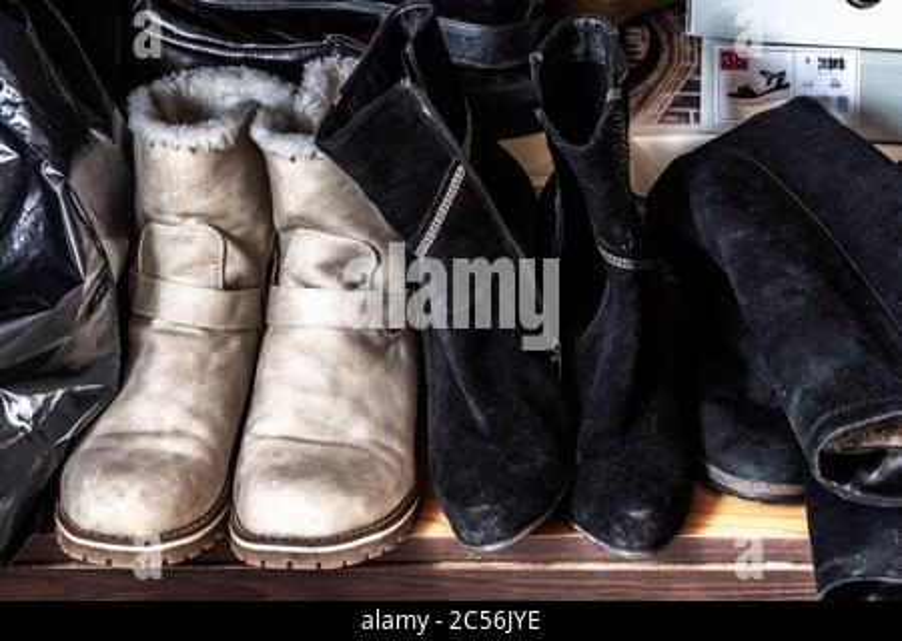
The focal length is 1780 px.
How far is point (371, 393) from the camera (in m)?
1.046
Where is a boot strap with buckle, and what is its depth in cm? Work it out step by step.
Pixel: (335, 309)
Edges: (267, 307), (405, 309)
Size in the image = √((405 − 267)² + (309 − 307)²) = 138 px
Physical size ≈ 8.2 cm
Distance = focal length × physical size ÷ size in the image = 1780 × 8.2 ÷ 138 = 105.8 cm
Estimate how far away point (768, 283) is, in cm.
97.4
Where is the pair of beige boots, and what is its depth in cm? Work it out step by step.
Pixel: (237, 327)
Edges: (245, 559), (253, 71)
Size in the image = √((253 − 245)² + (559 − 71)²) = 488 px
Physical size ≈ 28.6 cm
Distance = focal length × physical size ÷ size in the image = 1780 × 28.6 ÷ 488 = 104.3 cm
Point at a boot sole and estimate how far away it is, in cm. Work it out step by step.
Pixel: (327, 545)
Edges: (235, 555), (411, 527)
Size in the image = √((411 − 235)² + (555 − 527)²) = 178 px
Physical size ≈ 9.9 cm
Distance = focal length × physical size ÷ size in the image = 1780 × 9.9 ÷ 178 = 99.0 cm
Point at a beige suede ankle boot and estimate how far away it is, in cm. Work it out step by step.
Pixel: (327, 363)
Edges: (323, 63), (327, 567)
Size in the image = √((327 − 323)² + (567 − 63)²) = 504 px
Physical size ≈ 29.4 cm
Distance = focal length × physical size ÷ size in the image = 1780 × 29.4 ÷ 504 = 103.8 cm
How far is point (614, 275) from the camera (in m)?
0.983
